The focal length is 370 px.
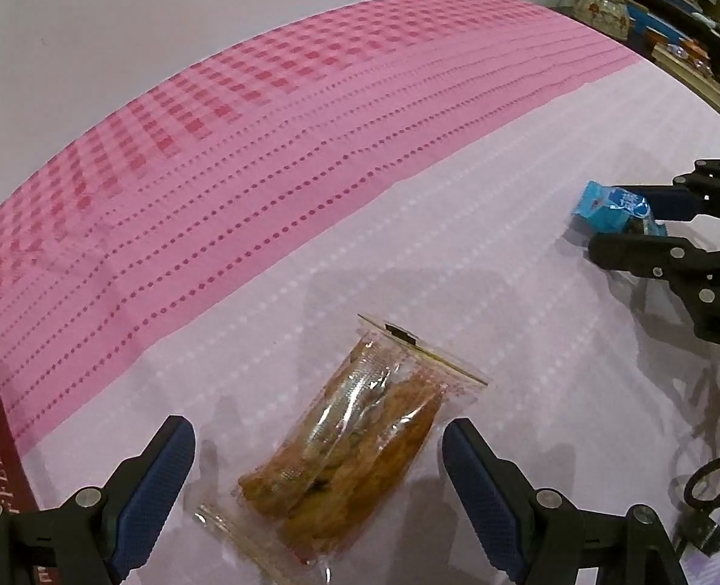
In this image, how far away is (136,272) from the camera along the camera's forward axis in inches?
6.82

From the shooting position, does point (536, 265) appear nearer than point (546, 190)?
Yes

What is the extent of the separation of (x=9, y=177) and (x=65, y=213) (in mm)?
151

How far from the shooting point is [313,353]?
145mm

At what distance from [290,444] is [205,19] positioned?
1.334ft

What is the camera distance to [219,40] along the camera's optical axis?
1.046 ft

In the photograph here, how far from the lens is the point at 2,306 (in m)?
0.174

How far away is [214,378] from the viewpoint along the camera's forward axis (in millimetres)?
141

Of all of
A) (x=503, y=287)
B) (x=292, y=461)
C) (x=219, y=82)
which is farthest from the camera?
(x=219, y=82)

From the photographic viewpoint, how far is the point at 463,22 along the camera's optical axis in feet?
1.069

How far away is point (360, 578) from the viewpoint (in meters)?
0.100

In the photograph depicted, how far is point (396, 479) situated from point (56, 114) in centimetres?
41.4

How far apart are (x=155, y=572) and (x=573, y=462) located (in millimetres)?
169

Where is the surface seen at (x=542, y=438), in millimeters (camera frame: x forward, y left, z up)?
(121, -70, -53)

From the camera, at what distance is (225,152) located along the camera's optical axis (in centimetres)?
21.9

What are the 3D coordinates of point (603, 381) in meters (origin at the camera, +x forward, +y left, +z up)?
(0.129, -0.104, -0.034)

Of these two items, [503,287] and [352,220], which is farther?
[352,220]

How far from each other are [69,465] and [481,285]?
0.681 ft

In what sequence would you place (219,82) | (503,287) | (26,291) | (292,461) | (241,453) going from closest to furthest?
(292,461) < (241,453) < (503,287) < (26,291) < (219,82)

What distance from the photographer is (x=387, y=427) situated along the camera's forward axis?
0.108 m

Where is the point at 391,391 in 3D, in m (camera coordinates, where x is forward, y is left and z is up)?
(0.114, -0.010, -0.031)

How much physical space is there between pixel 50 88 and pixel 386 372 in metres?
0.391

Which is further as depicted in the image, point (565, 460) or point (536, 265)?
point (536, 265)
